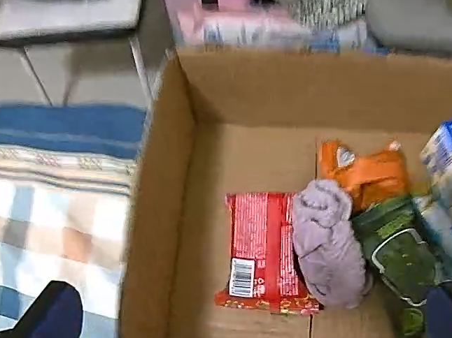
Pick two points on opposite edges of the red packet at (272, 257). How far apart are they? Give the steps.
True size ≈ 10.2 cm
Endpoints: (267, 310), (279, 192)
Size in pixels = √((279 - 267)² + (310 - 192)²) = 119 px
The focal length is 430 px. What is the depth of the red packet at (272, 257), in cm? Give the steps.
Depth = focal length × true size / size in pixels = 430 × 10.2 / 119 = 36.9 cm
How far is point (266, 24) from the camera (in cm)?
104.4
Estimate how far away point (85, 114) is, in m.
0.463
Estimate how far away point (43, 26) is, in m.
0.966
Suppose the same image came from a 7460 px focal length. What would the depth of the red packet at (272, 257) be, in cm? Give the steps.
Depth = focal length × true size / size in pixels = 7460 × 10.2 / 119 = 639.4 cm
